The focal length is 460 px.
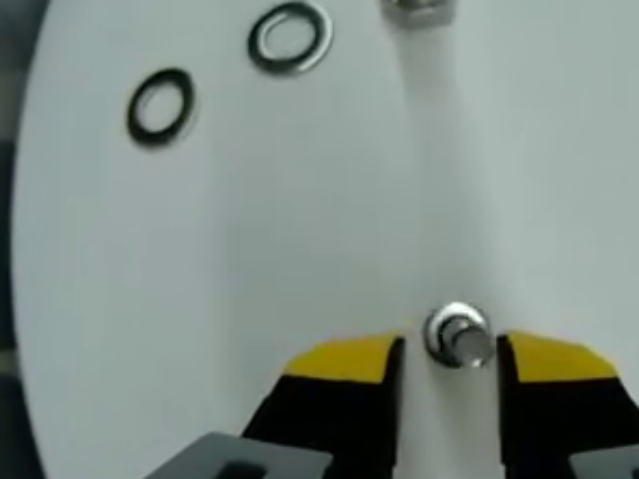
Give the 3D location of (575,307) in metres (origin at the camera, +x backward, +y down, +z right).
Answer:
(-0.131, 0.025, 0.080)

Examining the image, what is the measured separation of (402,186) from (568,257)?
6.0cm

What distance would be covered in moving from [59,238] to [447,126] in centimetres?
16.9

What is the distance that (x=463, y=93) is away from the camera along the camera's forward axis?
152 mm

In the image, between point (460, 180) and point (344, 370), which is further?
point (460, 180)

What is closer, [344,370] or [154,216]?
[344,370]

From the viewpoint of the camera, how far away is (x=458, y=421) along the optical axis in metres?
0.134

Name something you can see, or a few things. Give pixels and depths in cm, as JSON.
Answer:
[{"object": "small bolt", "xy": [458, 337], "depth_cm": 13.2}]

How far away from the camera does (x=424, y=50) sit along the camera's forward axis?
0.158m

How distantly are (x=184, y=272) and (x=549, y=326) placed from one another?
0.411ft

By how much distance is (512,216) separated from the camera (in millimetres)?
140

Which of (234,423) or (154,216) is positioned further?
(154,216)

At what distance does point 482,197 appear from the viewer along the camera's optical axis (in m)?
0.144

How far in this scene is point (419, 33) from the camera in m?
0.160

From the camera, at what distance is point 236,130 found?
0.169m

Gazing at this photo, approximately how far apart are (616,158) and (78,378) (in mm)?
225

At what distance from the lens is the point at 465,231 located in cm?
14.3

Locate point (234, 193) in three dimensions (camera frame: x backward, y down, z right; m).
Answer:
(-0.164, -0.016, -0.031)
